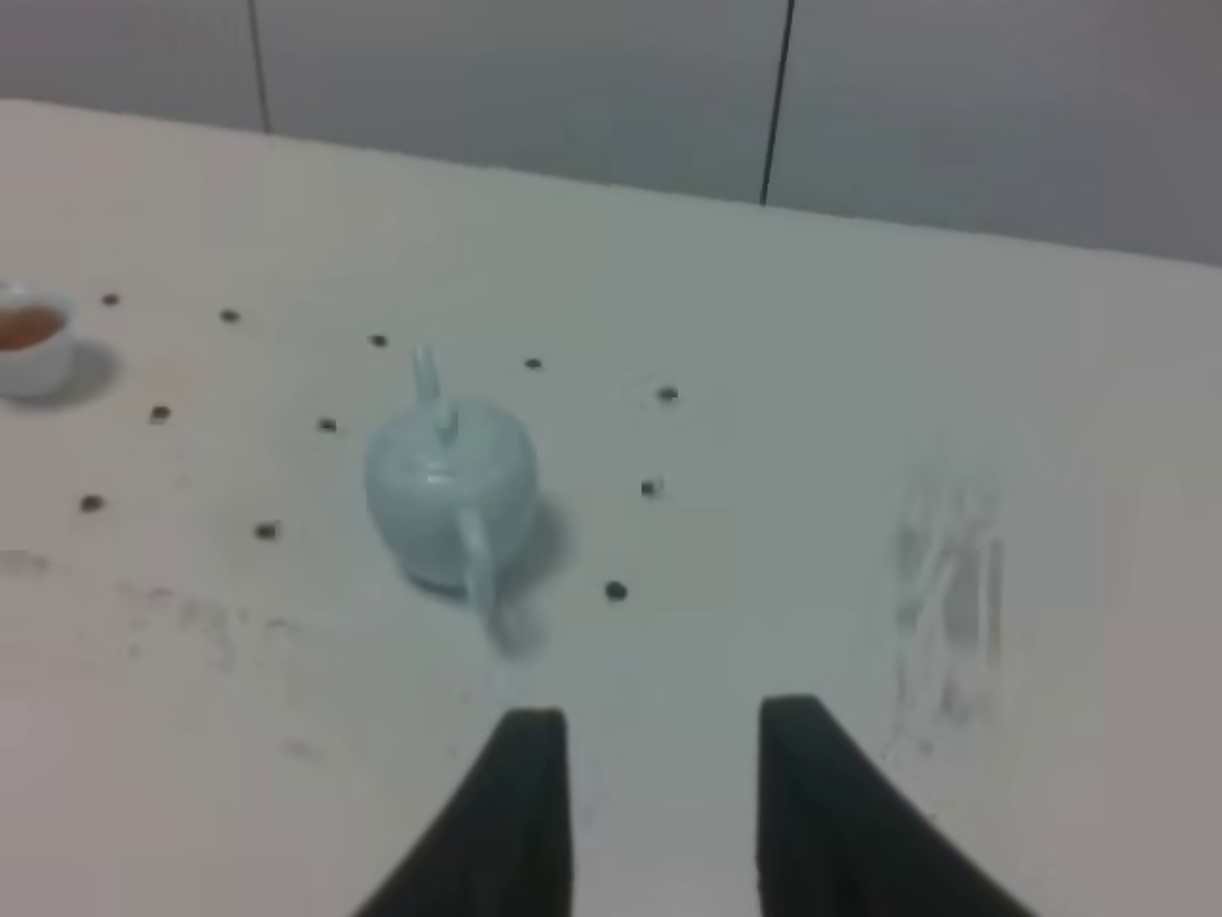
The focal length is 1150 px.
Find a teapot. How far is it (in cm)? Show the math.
Location: (451, 469)
Opposite edges: (408, 573), (491, 403)
Size in the image = √((491 − 408)² + (573 − 403)²) = 189 px
Real size ≈ 7.8 cm
Distance = focal length × real size ÷ size in the image = 1150 × 7.8 ÷ 189 = 47.5 cm
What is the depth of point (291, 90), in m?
0.90
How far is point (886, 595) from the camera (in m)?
0.49
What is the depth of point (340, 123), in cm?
90.6
